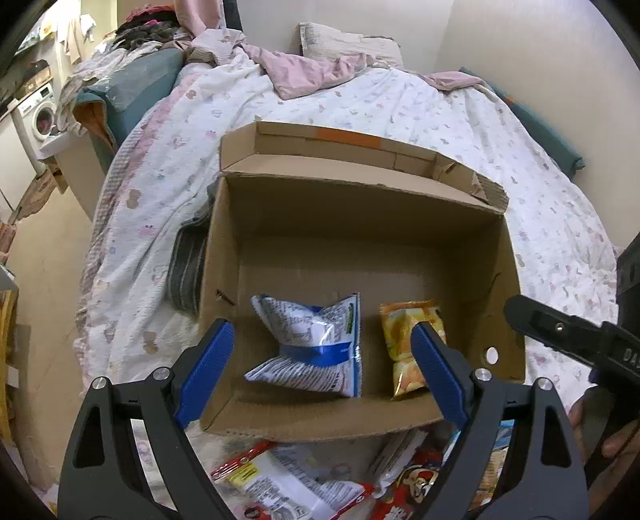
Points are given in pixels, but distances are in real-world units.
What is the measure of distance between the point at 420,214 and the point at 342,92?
56.9 centimetres

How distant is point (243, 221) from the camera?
9.07 inches

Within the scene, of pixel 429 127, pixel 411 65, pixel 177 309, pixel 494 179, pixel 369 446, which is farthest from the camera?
pixel 411 65

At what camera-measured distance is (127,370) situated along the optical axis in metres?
0.187

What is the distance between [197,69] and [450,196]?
0.663 m

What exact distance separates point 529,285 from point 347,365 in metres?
0.349

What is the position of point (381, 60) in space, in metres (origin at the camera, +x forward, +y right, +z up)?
(0.712, 0.230, 0.764)

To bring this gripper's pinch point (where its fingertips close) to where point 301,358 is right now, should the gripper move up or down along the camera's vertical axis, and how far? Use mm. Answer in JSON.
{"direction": "down", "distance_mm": 48}

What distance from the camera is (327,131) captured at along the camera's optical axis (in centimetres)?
32.2

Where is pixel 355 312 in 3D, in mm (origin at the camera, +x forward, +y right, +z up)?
(238, 34, -54)

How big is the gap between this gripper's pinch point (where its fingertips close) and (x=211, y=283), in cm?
7.9

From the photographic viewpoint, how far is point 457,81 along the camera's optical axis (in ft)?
2.640

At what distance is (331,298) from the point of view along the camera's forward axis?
25.8 cm

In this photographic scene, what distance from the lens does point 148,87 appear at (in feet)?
1.015

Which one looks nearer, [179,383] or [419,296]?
[179,383]

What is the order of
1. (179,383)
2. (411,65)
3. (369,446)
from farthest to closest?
(411,65)
(369,446)
(179,383)

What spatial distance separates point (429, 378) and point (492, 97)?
1249mm

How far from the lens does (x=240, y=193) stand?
188 mm

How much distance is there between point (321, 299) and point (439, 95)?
3.512ft

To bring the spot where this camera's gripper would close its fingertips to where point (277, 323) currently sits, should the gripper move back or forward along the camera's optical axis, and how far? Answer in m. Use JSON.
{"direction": "forward", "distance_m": 0.069}

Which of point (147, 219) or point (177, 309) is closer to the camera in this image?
point (177, 309)

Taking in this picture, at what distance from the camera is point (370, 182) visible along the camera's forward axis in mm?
190

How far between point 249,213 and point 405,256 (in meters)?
0.187

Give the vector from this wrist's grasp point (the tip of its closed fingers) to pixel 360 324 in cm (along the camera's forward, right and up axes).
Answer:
(11.6, 4.0, -3.5)

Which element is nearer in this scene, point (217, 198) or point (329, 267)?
point (217, 198)

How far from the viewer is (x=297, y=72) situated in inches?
23.82

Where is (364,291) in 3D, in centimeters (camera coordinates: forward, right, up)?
(26.7, 4.7, -3.7)
